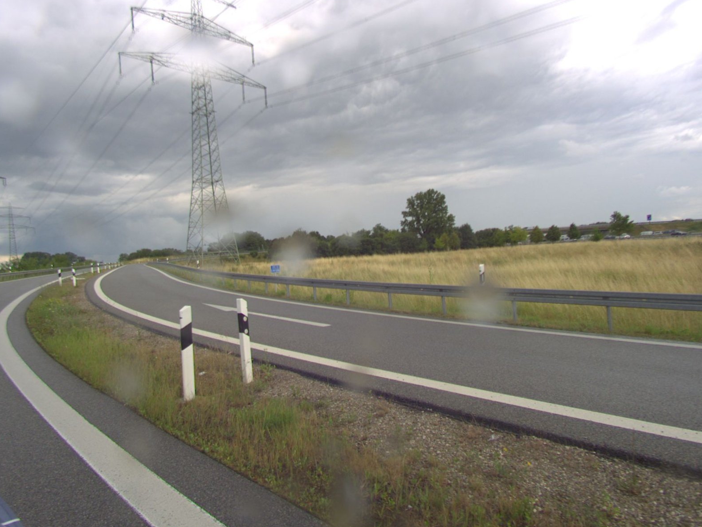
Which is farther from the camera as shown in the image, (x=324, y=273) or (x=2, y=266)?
(x=2, y=266)

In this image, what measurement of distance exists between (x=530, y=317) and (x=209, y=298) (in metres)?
12.5

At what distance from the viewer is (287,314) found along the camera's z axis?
41.1 feet

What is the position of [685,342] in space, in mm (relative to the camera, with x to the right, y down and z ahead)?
(5940, 1359, 8259)

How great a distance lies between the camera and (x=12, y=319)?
1319 centimetres

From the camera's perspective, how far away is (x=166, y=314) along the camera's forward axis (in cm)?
1254

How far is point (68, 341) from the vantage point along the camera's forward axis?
8.35 metres

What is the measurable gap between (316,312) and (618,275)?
1445cm

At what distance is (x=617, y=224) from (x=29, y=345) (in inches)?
3626

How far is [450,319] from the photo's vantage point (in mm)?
11725

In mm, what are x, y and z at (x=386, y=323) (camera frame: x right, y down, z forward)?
(836, 1391, 10612)

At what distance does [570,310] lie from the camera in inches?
511

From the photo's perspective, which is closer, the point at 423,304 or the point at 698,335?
the point at 698,335

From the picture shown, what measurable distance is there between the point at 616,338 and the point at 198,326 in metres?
8.63

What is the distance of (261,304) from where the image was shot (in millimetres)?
15554

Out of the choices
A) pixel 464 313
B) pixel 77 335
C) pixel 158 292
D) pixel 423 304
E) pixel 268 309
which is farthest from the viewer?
pixel 158 292

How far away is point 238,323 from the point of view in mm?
10589

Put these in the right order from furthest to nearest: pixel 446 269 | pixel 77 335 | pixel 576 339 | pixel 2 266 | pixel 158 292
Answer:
1. pixel 2 266
2. pixel 446 269
3. pixel 158 292
4. pixel 77 335
5. pixel 576 339

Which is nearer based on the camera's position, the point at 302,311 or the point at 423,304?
the point at 302,311

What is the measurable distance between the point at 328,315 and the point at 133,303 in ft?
28.8

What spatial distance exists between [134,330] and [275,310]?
4364 mm

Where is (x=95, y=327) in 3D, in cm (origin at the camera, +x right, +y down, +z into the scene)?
(-627, 153, 1057)

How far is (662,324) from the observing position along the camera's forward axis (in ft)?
37.3
